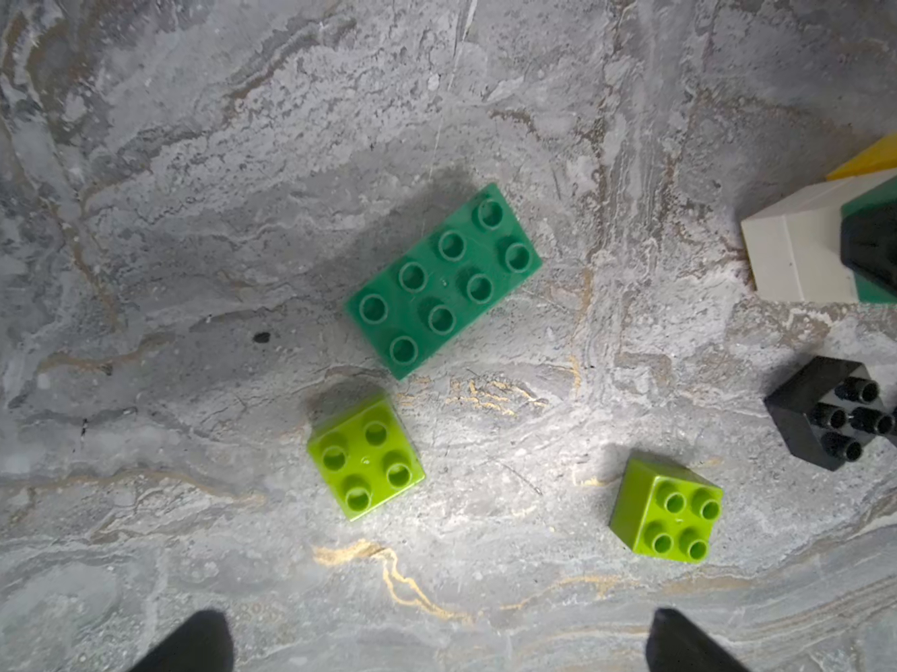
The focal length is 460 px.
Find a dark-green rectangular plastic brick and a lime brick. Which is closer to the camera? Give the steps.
Dark-green rectangular plastic brick: pixel (460, 270), depth ≈ 14.8 cm
Lime brick: pixel (667, 502), depth ≈ 17.6 cm
Depths: 14.8 < 17.6
Closer: dark-green rectangular plastic brick
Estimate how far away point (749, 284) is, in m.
0.18
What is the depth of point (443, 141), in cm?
15.9
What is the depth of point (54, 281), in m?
0.15
